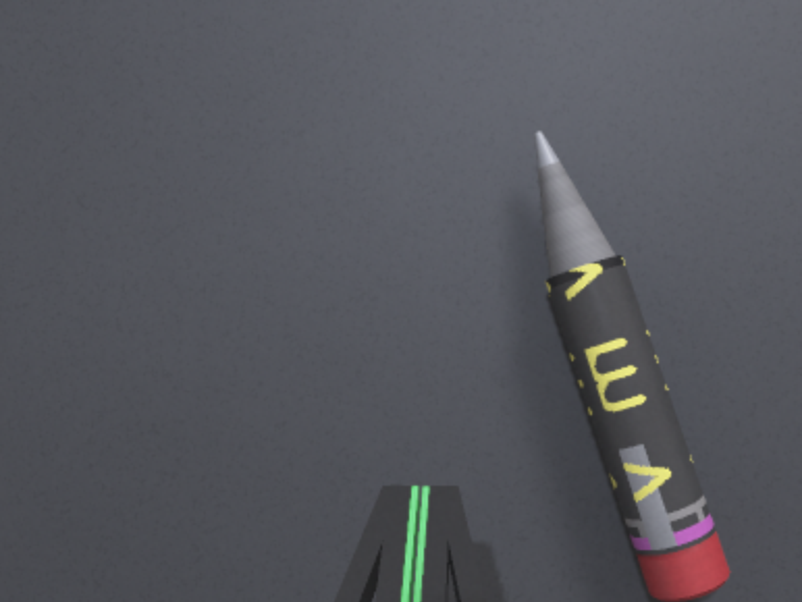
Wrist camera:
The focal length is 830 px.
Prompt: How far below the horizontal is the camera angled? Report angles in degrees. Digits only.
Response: 80

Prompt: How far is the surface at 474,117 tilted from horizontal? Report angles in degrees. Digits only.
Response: 0

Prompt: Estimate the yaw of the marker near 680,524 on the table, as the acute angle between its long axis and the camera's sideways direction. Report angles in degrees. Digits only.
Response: 72

